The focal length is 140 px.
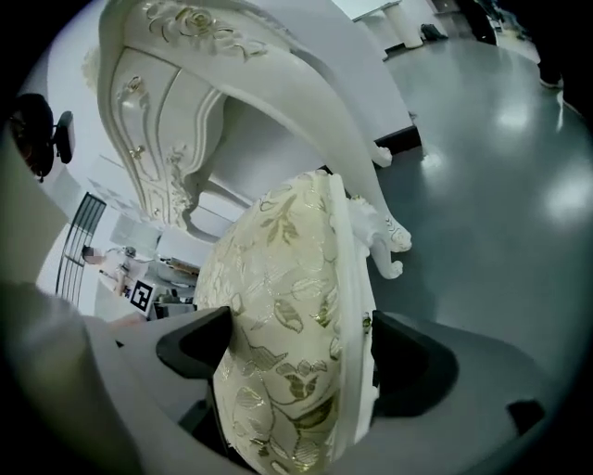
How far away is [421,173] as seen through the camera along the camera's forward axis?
39.0cm

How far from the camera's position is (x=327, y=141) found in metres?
0.152

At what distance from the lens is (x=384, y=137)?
42.9 centimetres

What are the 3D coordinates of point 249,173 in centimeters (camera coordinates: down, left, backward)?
(-40.7, 28.2, -77.2)

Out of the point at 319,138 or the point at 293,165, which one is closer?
the point at 319,138

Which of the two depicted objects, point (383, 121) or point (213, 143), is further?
point (383, 121)

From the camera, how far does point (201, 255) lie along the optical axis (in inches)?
48.93

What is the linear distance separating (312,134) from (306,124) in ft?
0.049

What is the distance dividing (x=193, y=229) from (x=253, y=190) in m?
0.468

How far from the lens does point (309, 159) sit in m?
0.647

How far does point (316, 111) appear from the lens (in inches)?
4.69

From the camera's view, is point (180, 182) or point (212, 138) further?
point (180, 182)

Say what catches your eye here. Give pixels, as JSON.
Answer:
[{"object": "seat", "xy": [279, 270]}]

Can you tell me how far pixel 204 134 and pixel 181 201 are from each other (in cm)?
34.5

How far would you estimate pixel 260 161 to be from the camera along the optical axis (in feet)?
2.269

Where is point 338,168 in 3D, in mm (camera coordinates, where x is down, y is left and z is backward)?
(-106, -62, -189)

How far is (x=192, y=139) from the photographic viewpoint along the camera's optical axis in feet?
0.512

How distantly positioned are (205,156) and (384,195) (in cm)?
58.3
